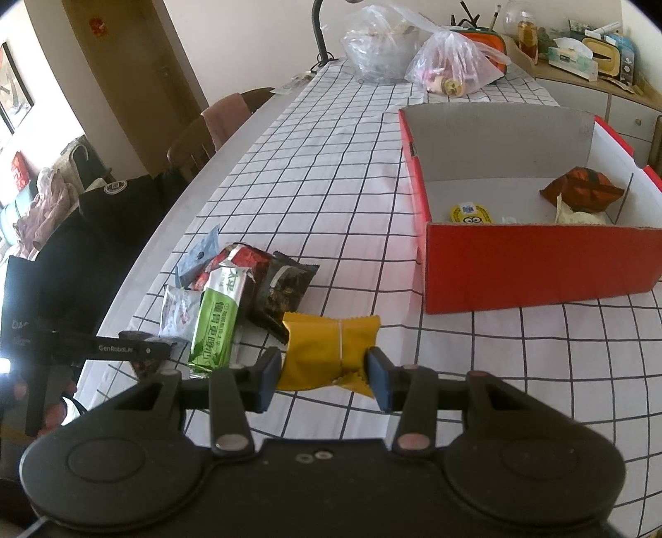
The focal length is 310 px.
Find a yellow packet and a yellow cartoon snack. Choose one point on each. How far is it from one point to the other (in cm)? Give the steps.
Yellow packet: pixel (326, 352), depth ~ 12.5 cm
Yellow cartoon snack: pixel (469, 213), depth ~ 30.8 cm
Difference in the image plane ~ 18.9 cm
Depth difference = 30.8 - 12.5 = 18.3 cm
Total distance = sqrt(difference in the image plane**2 + depth difference**2) = sqrt(18.9**2 + 18.3**2) = 26.3 cm
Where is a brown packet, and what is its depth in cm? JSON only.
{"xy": [579, 188], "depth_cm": 22.9}
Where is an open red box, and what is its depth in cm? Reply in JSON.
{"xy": [538, 269], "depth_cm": 19.1}
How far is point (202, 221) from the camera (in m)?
0.450
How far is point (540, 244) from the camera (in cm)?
17.0
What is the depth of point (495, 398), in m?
0.074
